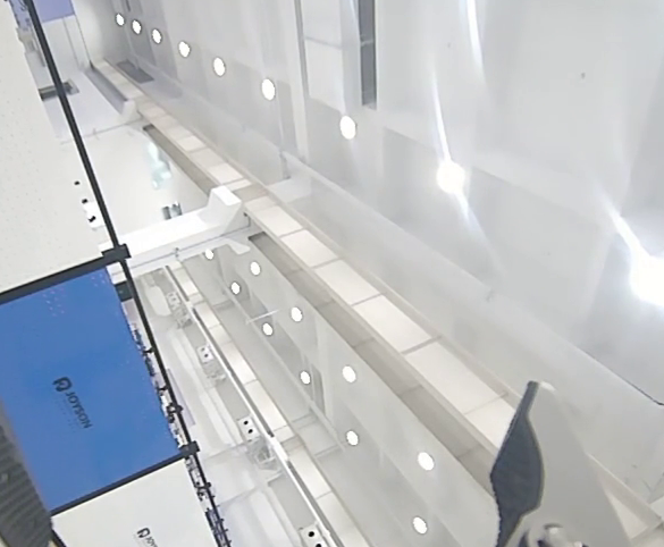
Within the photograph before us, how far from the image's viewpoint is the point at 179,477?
3502 millimetres

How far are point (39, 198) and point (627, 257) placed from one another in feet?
22.809

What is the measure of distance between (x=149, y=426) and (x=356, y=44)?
347.79 inches

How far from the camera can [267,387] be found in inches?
496.04

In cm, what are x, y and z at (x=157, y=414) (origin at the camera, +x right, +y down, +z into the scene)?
(-105.9, 85.8, 315.7)

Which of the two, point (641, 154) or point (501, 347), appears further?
point (501, 347)

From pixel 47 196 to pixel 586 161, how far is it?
21.842 ft

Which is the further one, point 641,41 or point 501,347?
point 501,347

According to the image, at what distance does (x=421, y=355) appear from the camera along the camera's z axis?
31.592 feet

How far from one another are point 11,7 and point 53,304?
1.268m

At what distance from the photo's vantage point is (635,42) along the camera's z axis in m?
6.351

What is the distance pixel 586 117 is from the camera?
7.129 m

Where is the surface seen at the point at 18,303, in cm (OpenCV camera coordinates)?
(-149.4, 12.5, 242.8)

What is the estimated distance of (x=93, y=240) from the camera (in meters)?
2.489

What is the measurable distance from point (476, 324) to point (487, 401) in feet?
4.442

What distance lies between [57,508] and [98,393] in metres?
0.959

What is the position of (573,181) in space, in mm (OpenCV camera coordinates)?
(3007, -1125, 7498)

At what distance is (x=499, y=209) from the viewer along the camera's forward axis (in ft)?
28.511

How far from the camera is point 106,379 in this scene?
2866 millimetres

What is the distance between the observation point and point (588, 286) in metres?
7.790
